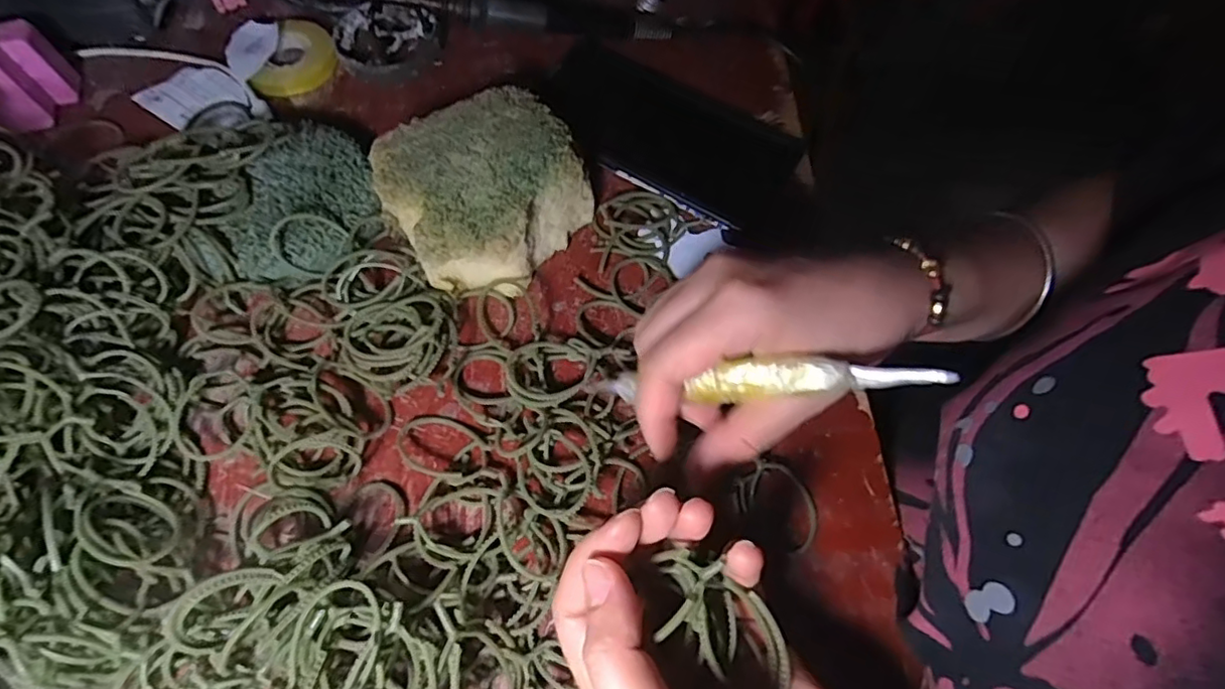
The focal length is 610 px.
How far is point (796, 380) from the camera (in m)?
0.241
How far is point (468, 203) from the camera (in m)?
0.310
